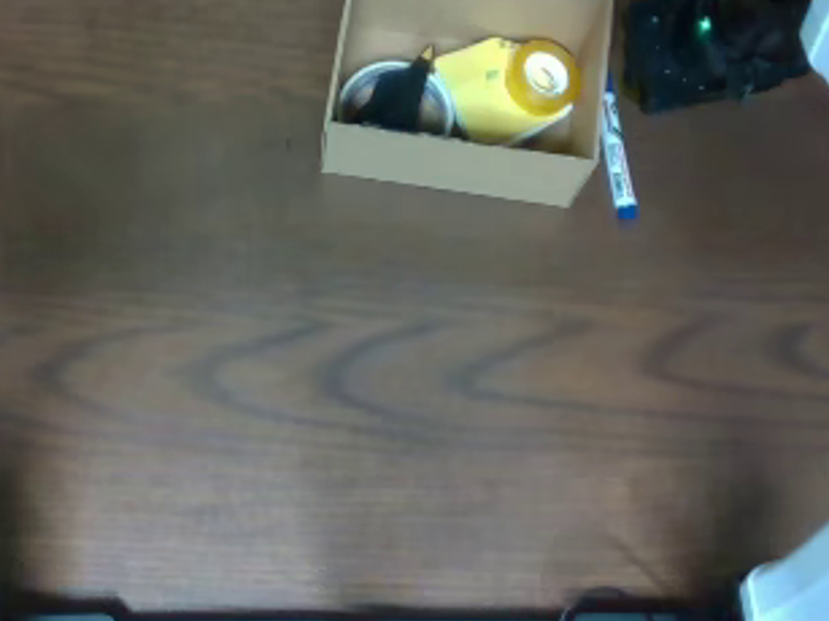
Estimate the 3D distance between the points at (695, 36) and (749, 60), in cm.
3.6
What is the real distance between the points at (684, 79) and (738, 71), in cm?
3.3
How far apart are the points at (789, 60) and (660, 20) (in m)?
0.083
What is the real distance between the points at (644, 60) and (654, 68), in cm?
0.8
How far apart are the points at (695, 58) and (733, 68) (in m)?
0.024
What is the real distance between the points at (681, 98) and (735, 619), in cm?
29.8
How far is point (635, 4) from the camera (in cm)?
72.8
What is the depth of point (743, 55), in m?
0.676
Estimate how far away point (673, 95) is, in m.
0.721
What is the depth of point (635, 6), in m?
0.728
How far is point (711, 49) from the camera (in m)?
0.694
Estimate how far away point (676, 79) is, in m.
0.723
